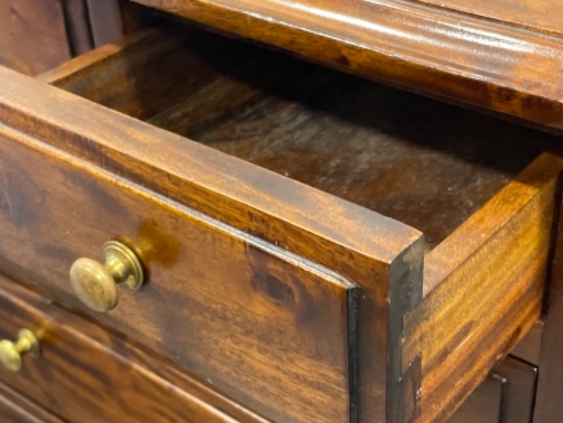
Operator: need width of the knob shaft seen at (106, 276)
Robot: 28 millimetres.
